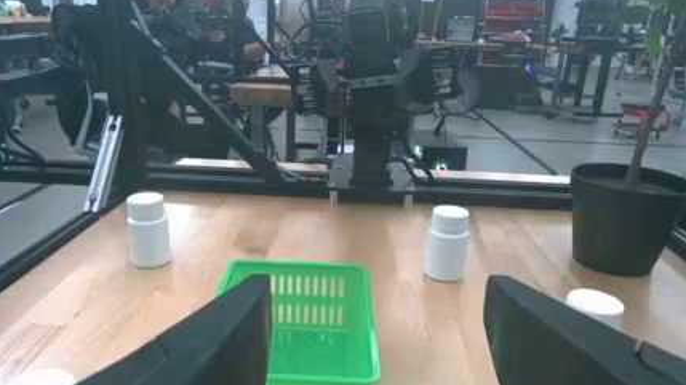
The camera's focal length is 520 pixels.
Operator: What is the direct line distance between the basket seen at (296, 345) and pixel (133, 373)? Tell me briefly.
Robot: I get 36.1 cm.
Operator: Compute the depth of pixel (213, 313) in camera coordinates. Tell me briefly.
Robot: About 8.6 cm from the camera.
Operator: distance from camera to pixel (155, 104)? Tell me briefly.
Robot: It's roughly 77.2 cm from the lens.
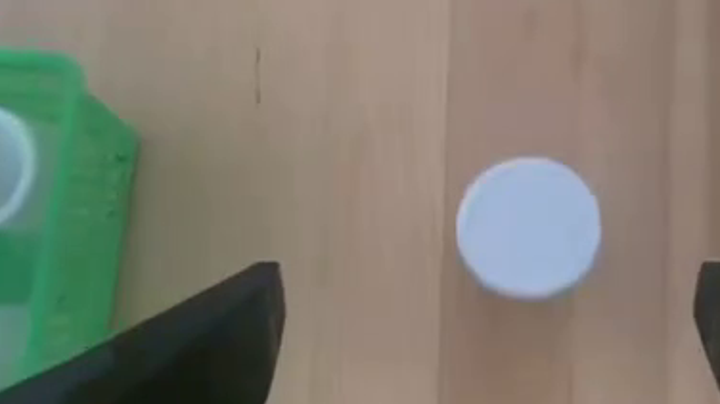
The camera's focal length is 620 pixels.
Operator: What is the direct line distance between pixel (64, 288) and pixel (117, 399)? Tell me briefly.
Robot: I get 16.3 cm.
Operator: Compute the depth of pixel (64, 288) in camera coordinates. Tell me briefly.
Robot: About 21.3 cm from the camera.
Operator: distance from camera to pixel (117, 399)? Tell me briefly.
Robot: It's roughly 6.6 cm from the lens.
